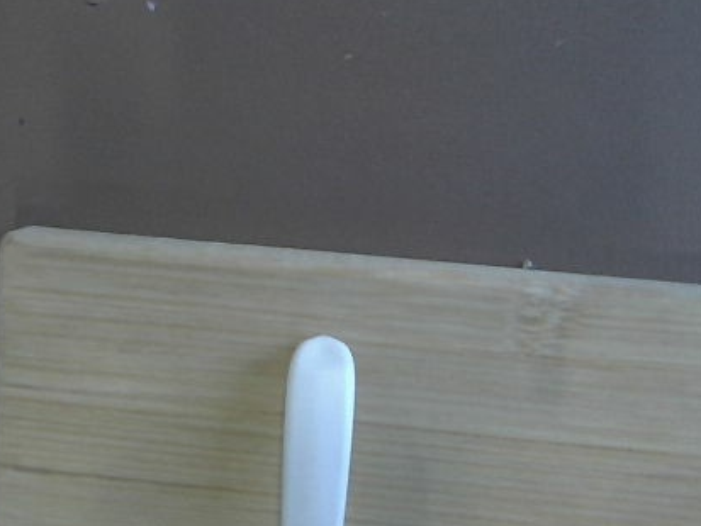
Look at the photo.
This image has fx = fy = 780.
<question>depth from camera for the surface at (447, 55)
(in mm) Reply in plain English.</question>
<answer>208mm from the camera.</answer>
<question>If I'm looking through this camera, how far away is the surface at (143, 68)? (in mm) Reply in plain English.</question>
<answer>Its depth is about 211mm.</answer>
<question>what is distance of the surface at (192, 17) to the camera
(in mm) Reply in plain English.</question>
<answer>209mm or so.</answer>
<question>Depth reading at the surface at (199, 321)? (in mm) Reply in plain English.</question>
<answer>I'd estimate 206mm.</answer>
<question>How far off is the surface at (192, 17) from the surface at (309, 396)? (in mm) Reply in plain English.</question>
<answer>roughly 105mm</answer>
